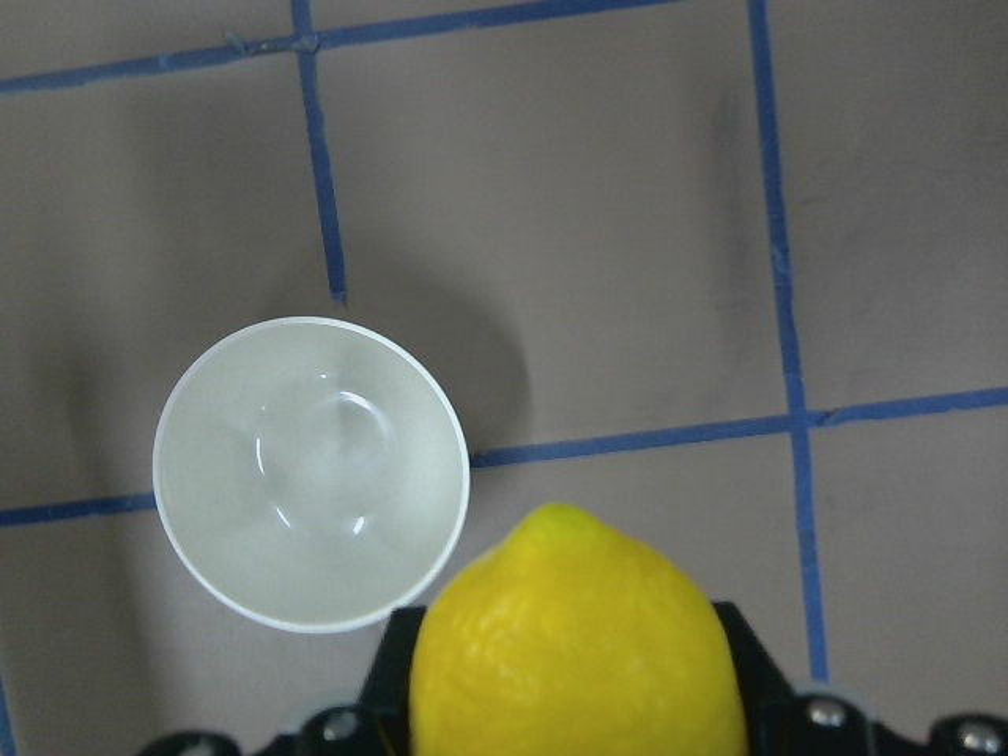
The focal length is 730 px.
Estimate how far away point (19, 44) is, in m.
0.399
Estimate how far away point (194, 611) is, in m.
0.431
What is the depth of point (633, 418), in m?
0.412
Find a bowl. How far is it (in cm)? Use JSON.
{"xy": [312, 457], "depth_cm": 41.4}
